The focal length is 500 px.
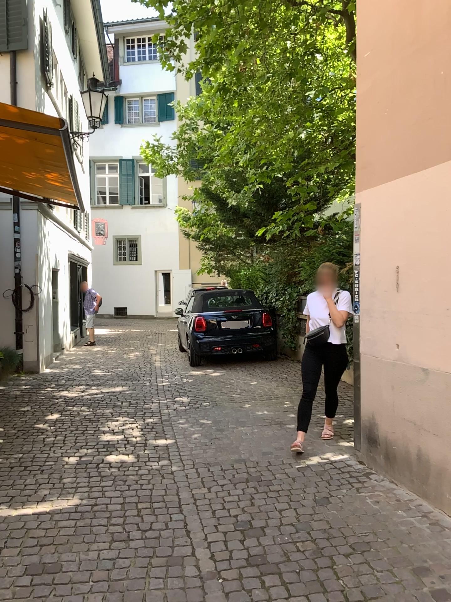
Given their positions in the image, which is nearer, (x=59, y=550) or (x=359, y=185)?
(x=59, y=550)

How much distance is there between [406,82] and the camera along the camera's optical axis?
3.40 meters

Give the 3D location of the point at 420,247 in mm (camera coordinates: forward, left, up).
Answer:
(3291, -1273, 343)

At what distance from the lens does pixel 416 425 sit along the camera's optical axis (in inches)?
132

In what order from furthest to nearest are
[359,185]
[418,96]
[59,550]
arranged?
1. [359,185]
2. [418,96]
3. [59,550]

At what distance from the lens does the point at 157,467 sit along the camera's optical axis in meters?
4.01

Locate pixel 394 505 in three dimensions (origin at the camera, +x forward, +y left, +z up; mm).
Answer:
(3217, -1078, -1322)

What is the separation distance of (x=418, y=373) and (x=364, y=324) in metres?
0.72

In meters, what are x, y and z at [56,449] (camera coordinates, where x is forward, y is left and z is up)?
(4.46, 1.51, -1.33)

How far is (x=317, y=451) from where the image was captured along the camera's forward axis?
427 cm

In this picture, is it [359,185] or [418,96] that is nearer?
[418,96]

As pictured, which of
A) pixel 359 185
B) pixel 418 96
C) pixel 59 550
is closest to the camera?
pixel 59 550

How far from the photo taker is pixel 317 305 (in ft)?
14.8

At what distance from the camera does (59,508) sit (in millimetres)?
3275

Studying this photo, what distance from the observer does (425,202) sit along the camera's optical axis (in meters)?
3.23

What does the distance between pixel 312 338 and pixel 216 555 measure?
2.18 metres

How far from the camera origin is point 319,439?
4531mm

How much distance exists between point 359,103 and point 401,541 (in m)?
3.16

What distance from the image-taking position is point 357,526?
296 centimetres

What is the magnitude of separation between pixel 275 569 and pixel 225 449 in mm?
1867

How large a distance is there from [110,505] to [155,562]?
767mm

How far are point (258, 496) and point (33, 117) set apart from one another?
10.7ft
